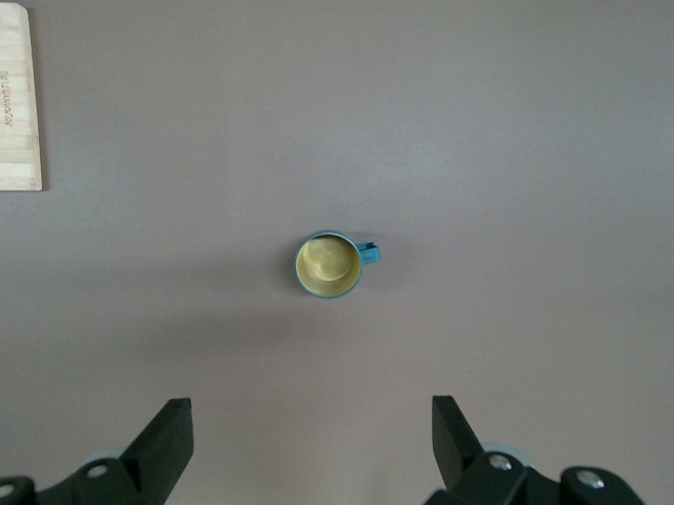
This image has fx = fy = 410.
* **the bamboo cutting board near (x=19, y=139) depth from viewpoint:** 0.54 m
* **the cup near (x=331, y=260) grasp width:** 0.09 m
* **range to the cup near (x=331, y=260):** 0.56 m
